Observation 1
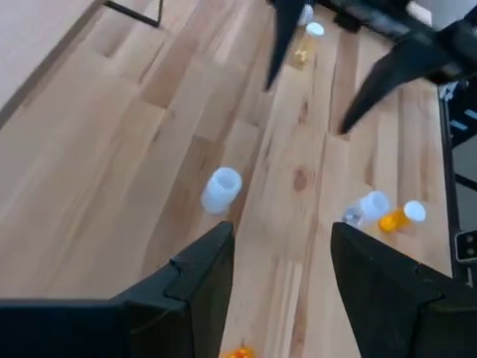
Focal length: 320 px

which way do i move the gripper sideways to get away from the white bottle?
left

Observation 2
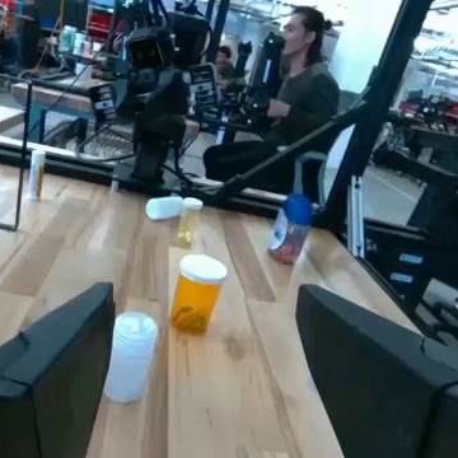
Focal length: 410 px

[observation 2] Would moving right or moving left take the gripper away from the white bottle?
right

